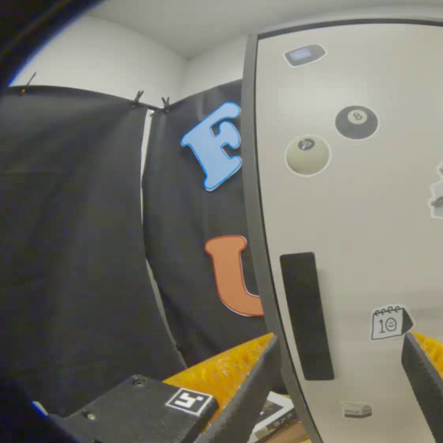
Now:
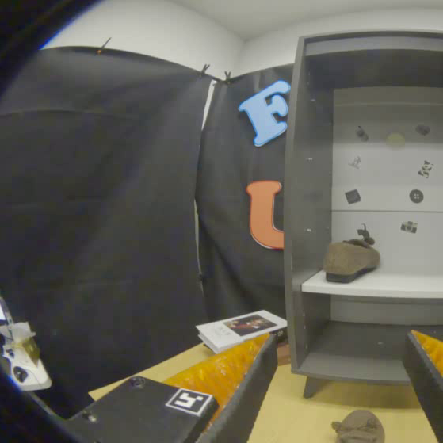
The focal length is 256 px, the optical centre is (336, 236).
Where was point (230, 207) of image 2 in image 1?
[190, 270]
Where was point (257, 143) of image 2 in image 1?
[209, 187]
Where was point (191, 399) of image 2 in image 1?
on the gripper
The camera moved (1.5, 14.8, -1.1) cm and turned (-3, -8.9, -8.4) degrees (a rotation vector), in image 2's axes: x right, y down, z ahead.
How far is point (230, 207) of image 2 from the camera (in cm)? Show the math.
In image 1: (190, 270)
Lens distortion: too large to triangulate
Depth ~ 97.8 cm
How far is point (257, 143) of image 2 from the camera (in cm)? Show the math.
In image 1: (209, 187)
Lens distortion: too large to triangulate
Depth ~ 97.8 cm
